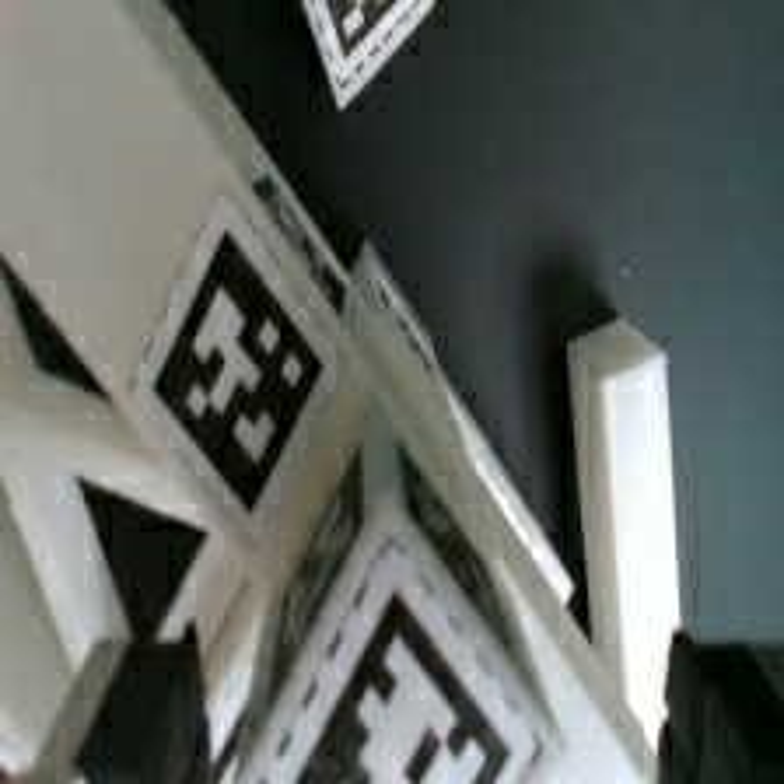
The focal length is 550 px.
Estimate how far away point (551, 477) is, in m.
0.21
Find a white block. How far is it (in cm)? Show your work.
Pixel: (617, 376)
Edge pixels: (587, 535), (674, 528)
Apparent span = √((674 − 587)² + (535 − 528)²) = 87 px
Actual span ≈ 2.9 cm
Depth = focal length × actual span / apparent span = 550 × 2.9 / 87 = 18.3 cm
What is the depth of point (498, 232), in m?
0.20
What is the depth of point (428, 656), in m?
0.07
